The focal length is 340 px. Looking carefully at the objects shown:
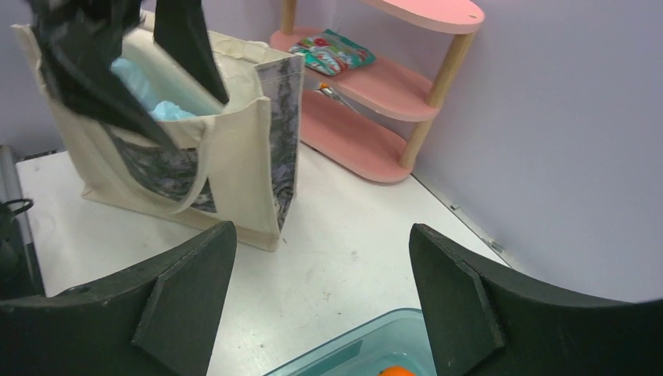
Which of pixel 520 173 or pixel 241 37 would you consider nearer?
pixel 520 173

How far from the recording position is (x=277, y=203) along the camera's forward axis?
617mm

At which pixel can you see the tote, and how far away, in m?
[242,184], 0.486 m

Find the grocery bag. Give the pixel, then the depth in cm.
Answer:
(168, 110), 50.0 cm

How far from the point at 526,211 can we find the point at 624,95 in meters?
0.253

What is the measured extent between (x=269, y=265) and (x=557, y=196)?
0.521 meters

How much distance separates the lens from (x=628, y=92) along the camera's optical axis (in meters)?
0.473

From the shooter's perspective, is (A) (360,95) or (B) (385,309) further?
(A) (360,95)

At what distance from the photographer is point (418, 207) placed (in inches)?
29.02

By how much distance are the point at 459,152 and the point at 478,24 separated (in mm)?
274

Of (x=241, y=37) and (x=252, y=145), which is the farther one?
(x=241, y=37)

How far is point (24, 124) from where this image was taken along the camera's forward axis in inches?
25.12

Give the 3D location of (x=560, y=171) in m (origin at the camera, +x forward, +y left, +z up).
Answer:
(0.579, -0.399, 0.028)

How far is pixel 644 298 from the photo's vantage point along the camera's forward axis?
0.540 m

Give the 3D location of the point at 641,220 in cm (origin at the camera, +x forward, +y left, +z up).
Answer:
(50.9, -47.4, -5.0)

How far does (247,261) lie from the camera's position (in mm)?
577

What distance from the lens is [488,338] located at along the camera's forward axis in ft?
0.256

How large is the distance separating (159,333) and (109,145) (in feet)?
1.451

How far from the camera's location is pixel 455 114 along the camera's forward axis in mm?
707
